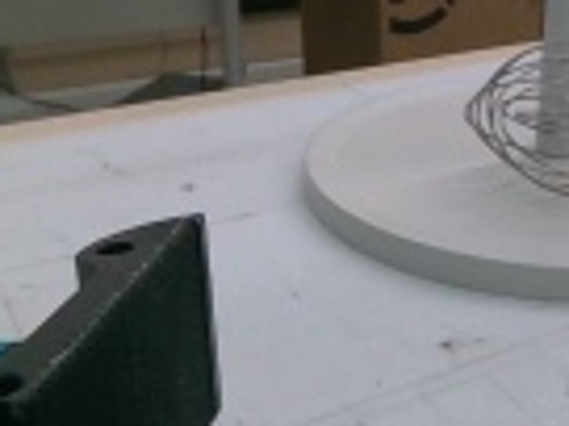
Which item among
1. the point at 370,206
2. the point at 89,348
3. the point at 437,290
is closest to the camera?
the point at 89,348

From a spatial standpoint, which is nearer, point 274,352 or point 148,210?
point 274,352

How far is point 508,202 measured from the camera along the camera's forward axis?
1.078 feet

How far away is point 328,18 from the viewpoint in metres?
2.00

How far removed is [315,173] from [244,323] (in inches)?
3.82

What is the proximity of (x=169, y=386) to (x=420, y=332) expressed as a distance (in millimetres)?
187

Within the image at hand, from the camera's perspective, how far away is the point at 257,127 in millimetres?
444

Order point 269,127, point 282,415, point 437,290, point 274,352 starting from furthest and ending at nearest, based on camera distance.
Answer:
point 269,127, point 437,290, point 274,352, point 282,415

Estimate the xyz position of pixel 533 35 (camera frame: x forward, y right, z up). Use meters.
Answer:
(2.126, 0.599, 0.430)

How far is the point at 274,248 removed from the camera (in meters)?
0.33

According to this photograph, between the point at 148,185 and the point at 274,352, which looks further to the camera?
the point at 148,185

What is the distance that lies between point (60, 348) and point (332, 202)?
0.869 feet

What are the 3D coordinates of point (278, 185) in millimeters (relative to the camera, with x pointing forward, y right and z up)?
(380, -1, 11)

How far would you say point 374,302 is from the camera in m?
0.29

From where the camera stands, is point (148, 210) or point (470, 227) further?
point (148, 210)

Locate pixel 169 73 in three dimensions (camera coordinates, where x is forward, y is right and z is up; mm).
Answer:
(2636, -305, 389)

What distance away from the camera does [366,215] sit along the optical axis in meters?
0.33

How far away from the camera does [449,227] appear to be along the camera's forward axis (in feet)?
1.02

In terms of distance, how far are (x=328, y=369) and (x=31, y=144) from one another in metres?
0.23

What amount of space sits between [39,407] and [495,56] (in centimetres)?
51.3

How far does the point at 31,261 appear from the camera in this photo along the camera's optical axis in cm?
33.2

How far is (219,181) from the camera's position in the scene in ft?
1.27

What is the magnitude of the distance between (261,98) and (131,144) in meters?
0.08
